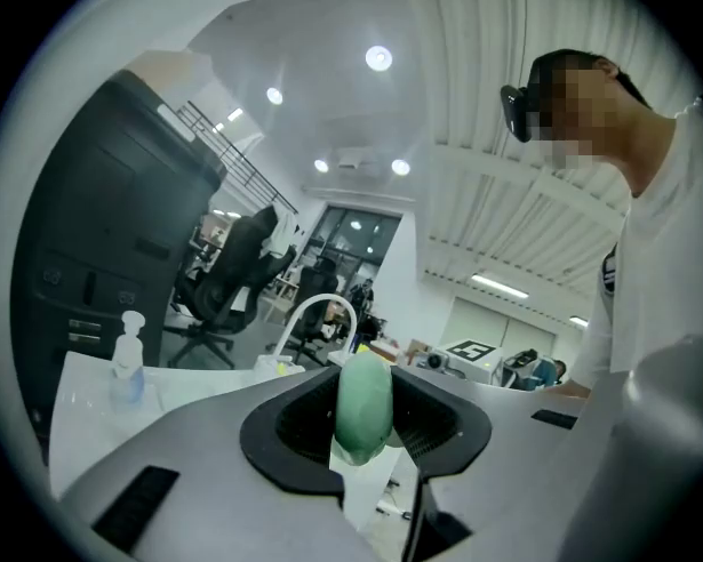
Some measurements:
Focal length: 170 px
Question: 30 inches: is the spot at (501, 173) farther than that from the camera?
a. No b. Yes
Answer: b

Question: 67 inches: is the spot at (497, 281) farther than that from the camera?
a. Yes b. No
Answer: a

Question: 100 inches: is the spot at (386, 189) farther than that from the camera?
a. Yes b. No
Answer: a

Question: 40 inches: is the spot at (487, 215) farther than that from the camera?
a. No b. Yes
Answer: b

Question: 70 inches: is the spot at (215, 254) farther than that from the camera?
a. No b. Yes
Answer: b

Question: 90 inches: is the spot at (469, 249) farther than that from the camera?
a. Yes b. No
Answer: a

